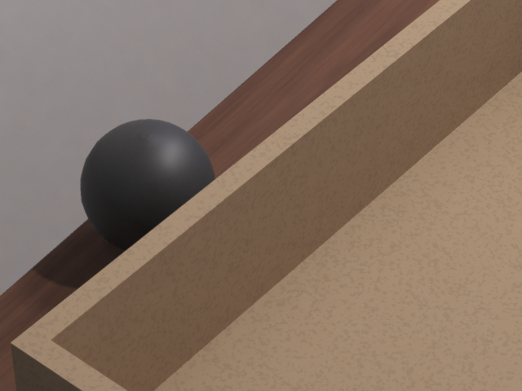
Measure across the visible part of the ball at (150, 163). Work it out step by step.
Real size ≈ 5.4 cm
Edges: (87, 215), (188, 133)
Apparent size = sqrt((188 - 87)^2 + (215 - 133)^2) = 130 px
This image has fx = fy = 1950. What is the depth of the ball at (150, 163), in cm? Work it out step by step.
Distance from the camera = focal length * real size / apparent size = 1950 * 5.4 / 130 = 81.0 cm
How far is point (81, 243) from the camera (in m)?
0.83
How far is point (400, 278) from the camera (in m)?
0.81
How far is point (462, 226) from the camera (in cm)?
83.6
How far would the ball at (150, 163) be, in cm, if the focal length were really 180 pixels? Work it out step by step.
Distance from the camera = focal length * real size / apparent size = 180 * 5.4 / 130 = 7.5 cm
